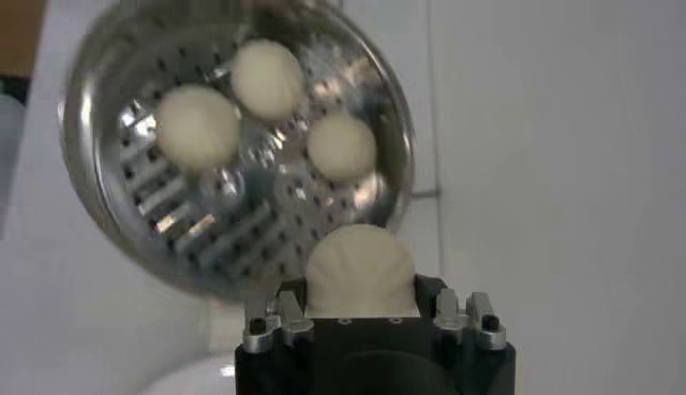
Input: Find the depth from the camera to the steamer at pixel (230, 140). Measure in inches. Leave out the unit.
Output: 13.0
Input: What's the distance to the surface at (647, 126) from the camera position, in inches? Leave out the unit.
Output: 13.9
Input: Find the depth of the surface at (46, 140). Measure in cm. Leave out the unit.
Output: 42.7
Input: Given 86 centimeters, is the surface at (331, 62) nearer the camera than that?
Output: yes
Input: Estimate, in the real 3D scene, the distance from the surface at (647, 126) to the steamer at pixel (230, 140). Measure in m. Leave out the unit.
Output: 0.413
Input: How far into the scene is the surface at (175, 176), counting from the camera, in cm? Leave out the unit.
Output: 33.7
